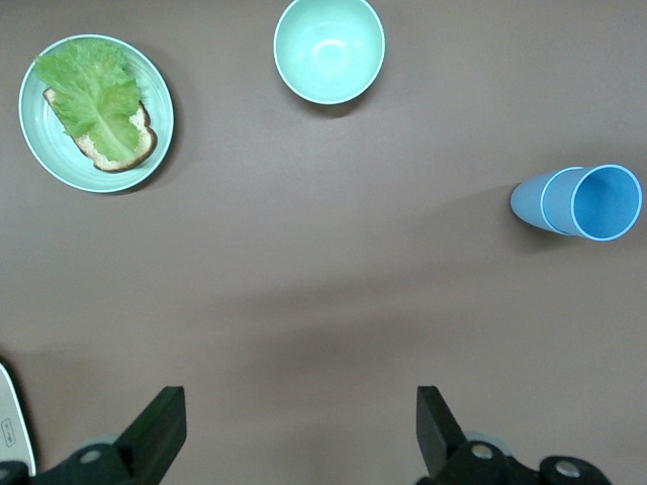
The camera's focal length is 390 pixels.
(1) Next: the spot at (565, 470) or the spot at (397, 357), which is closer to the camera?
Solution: the spot at (565, 470)
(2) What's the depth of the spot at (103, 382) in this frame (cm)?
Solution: 58.1 cm
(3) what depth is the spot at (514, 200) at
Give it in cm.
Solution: 53.0 cm
